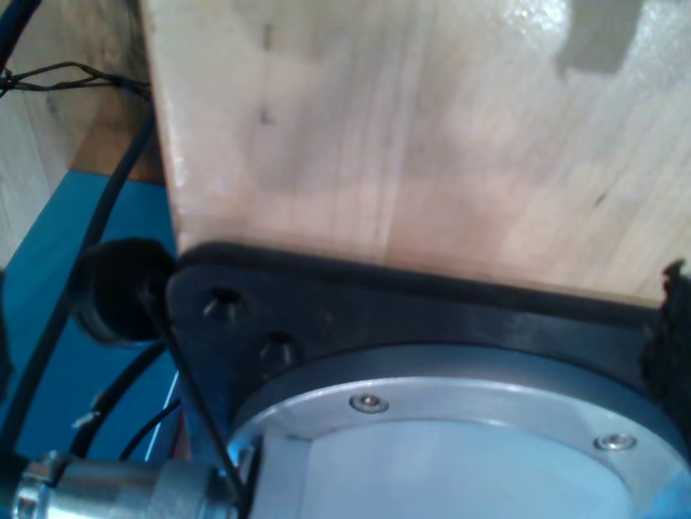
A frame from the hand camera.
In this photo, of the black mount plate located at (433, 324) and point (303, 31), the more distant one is the black mount plate located at (433, 324).
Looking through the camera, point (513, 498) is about 13.0 cm away.
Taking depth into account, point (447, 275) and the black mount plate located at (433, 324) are 1.1 cm apart.
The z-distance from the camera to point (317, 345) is 14.3 cm.
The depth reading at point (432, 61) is 9.8 cm.
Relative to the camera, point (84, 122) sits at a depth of 119.4 cm.
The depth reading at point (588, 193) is 11.2 cm.
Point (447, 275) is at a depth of 13.1 cm.
